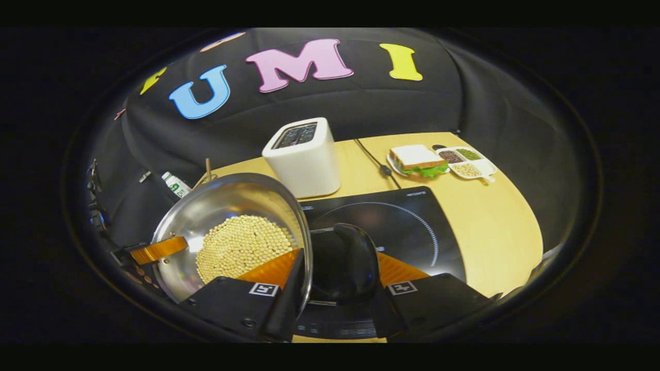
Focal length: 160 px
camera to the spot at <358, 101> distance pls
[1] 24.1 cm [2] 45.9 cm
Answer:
2
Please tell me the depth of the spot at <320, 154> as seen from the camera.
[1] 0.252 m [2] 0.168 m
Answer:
1
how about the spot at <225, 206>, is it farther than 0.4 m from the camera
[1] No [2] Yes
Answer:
1
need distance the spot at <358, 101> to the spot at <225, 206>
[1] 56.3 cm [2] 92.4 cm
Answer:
1
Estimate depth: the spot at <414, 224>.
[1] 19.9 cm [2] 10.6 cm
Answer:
1
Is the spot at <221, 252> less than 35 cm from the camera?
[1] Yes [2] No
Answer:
1
